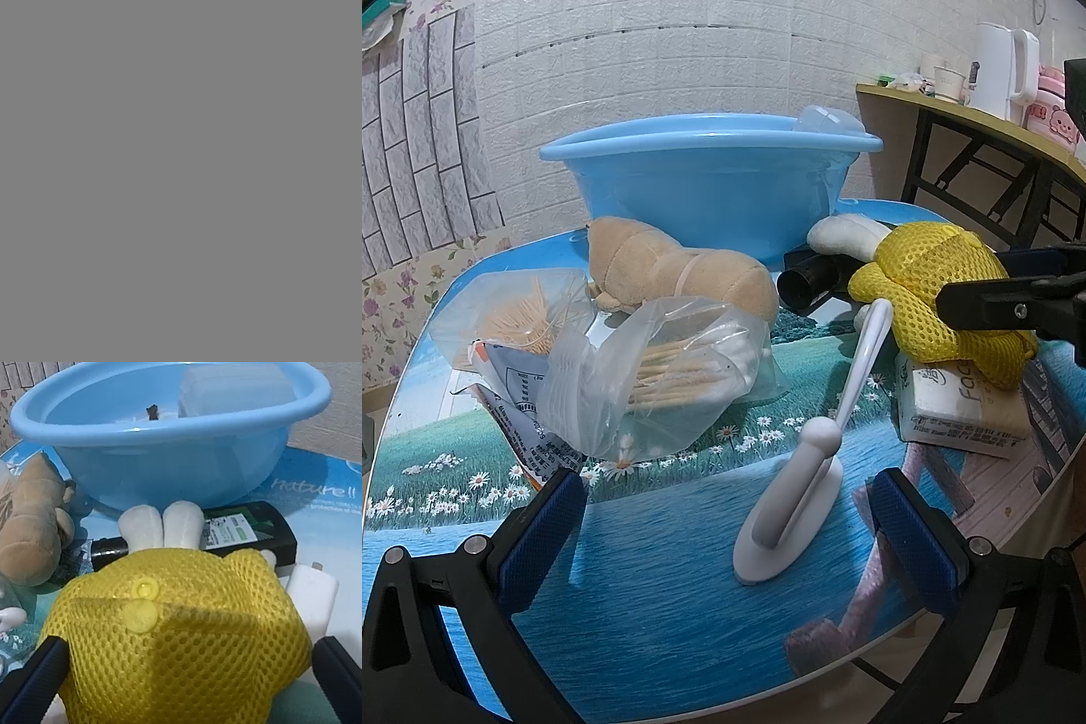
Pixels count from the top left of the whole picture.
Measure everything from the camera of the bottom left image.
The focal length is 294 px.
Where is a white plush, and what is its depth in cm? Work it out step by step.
Location: (161, 526)
Edge pixels: (119, 529), (204, 524)
Span in pixels = sqrt((204 - 119)^2 + (529 - 524)^2) = 85 px
Actual span ≈ 4.6 cm
Depth = focal length * actual span / span in pixels = 294 * 4.6 / 85 = 15.9 cm
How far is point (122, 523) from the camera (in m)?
0.158
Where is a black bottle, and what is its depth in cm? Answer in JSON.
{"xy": [242, 531], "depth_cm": 16.9}
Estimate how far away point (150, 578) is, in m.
0.104
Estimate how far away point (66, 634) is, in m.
0.103
